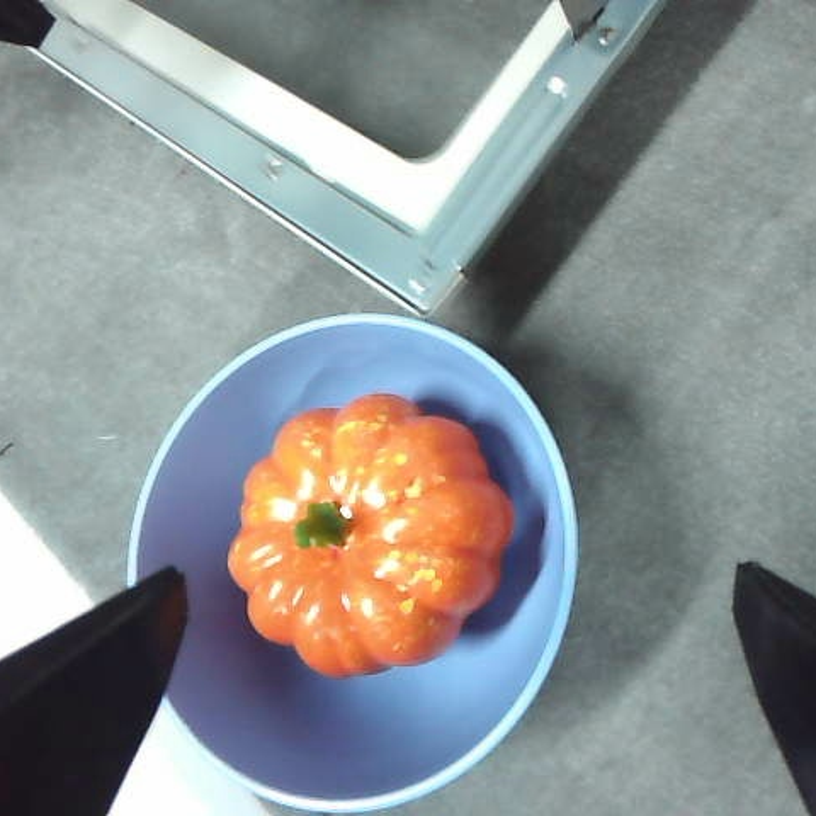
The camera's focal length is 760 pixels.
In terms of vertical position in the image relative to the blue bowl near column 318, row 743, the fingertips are further up.
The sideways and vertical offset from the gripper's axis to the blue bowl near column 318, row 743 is 1.6 inches left and 4.0 inches down.
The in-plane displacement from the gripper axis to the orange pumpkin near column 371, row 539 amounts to 1.0 inches left and 1.4 inches down.
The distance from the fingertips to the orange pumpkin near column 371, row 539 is 3.4 inches.
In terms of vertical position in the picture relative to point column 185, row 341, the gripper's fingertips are further down.
